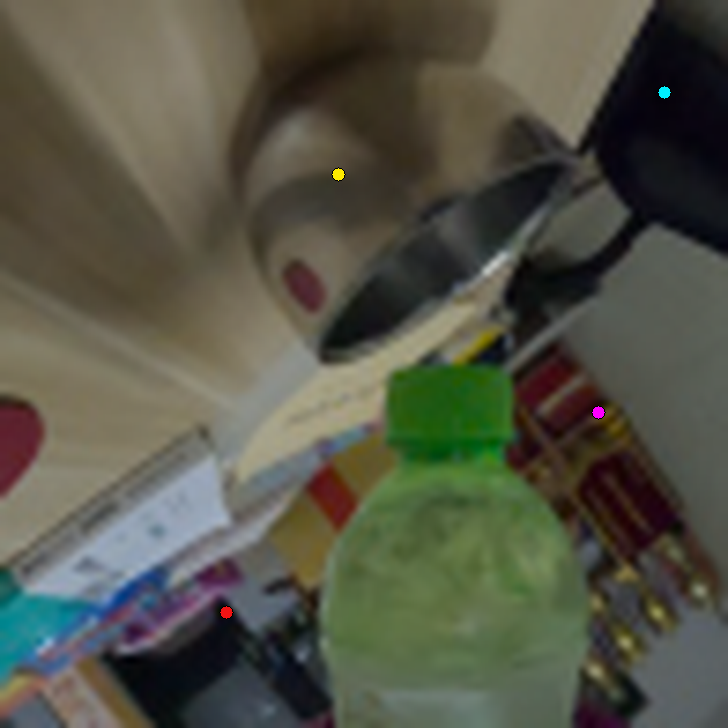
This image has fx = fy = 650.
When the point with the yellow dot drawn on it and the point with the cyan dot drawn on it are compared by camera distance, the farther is the point with the cyan dot drawn on it.
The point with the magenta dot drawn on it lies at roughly 3120 millimetres from the camera.
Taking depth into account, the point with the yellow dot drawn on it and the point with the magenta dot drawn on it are 3220 millimetres apart.
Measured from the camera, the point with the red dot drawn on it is 3328 millimetres away.
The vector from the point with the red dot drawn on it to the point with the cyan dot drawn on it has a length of 3219 millimetres.
